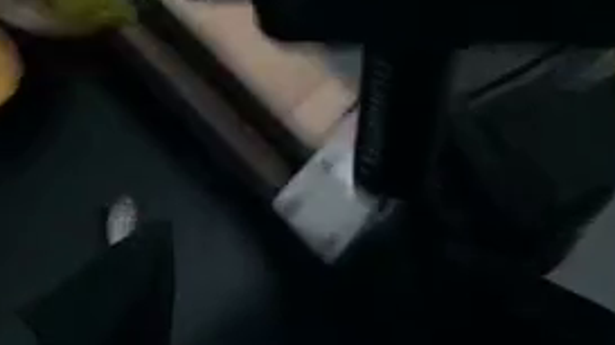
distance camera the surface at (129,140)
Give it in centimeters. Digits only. 41.2
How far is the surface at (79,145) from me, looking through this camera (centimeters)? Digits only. 38.7
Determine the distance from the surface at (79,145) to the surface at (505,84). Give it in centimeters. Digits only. 22.6
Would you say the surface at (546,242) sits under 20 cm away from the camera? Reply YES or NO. NO
